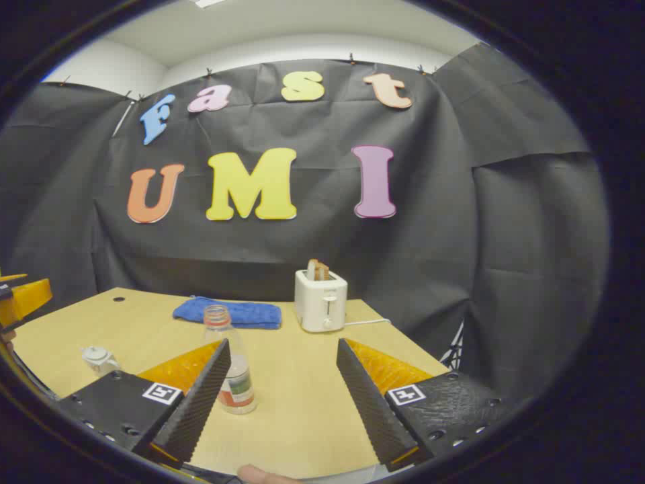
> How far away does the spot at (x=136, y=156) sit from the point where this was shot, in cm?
Looks like 73.1 centimeters.
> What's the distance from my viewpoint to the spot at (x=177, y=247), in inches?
Estimated at 28.7 inches.
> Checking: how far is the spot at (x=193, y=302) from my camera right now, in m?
0.614 meters, roughly.
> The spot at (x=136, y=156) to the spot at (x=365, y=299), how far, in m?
Around 1.389 meters, point to point.
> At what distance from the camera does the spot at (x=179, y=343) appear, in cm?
Close to 39.3 centimeters.
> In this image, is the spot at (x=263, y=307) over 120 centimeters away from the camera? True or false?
False
